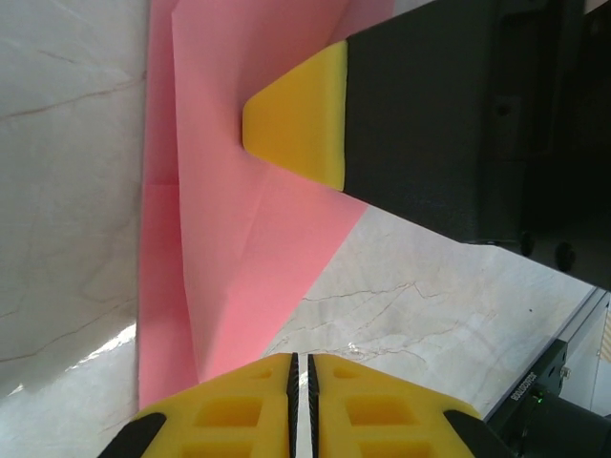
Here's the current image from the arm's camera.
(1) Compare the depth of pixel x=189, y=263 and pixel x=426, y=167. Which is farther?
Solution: pixel x=189, y=263
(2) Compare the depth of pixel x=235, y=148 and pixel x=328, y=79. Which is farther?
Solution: pixel x=235, y=148
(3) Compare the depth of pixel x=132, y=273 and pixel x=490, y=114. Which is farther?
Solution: pixel x=132, y=273
